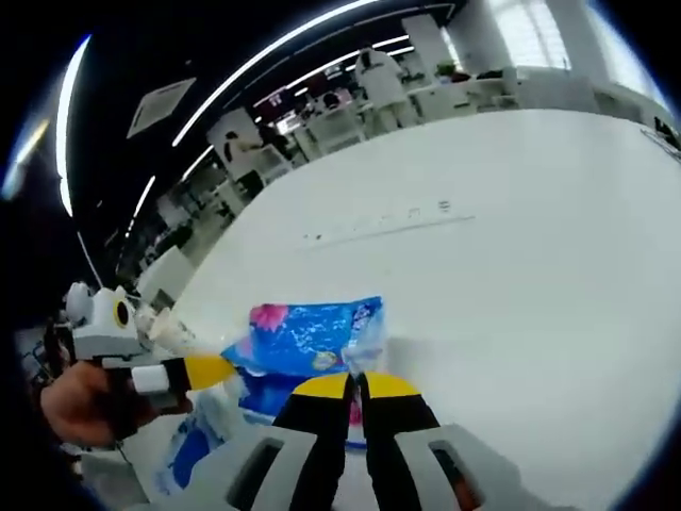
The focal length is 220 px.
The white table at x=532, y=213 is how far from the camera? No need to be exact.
roughly 20 cm

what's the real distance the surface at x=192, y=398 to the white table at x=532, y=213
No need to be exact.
roughly 52 cm

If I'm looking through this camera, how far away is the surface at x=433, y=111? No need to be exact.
roughly 217 cm

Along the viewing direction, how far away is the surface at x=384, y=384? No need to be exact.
roughly 9 cm

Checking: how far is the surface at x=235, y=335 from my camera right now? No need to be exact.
roughly 29 cm

